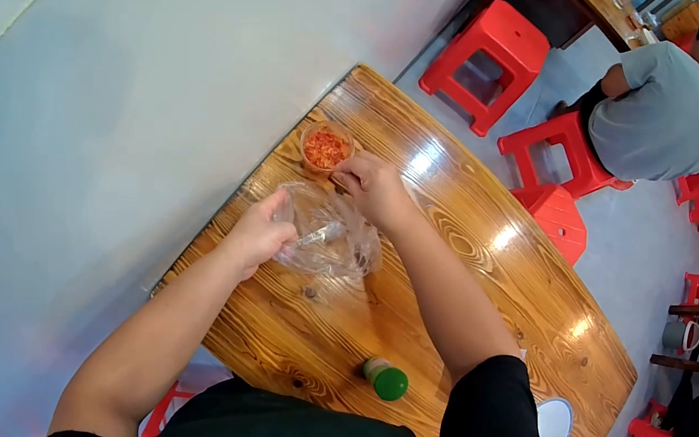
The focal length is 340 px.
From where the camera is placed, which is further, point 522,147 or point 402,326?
point 522,147

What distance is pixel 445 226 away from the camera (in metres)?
0.586

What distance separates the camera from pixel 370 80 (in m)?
0.602

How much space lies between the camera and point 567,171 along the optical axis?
1.491 meters

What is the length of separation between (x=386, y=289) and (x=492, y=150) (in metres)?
1.236

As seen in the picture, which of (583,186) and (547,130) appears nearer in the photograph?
(583,186)

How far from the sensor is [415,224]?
412 millimetres

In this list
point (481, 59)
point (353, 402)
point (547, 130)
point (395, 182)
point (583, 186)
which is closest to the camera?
point (395, 182)

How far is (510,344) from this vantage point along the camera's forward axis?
325mm

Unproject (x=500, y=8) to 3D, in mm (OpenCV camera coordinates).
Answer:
(644, -838, 1086)

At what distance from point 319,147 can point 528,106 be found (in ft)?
5.224

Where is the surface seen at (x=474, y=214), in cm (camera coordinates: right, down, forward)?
(23.2, -0.7, 59.8)

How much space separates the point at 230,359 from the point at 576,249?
120.3cm

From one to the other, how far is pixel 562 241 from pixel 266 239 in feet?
3.620

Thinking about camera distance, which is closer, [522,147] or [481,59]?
[522,147]

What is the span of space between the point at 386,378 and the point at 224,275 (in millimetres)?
279

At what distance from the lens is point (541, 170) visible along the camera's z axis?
1.559 meters

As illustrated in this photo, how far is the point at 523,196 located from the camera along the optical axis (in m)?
1.328

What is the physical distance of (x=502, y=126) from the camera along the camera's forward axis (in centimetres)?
150.9

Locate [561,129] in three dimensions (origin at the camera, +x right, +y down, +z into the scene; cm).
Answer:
(88.4, -36.3, 116.7)

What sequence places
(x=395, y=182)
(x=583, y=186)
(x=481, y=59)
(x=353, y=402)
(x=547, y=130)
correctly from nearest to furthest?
(x=395, y=182), (x=353, y=402), (x=583, y=186), (x=547, y=130), (x=481, y=59)

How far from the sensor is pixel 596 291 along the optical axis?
66.45 inches

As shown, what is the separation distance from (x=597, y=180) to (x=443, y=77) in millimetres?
782
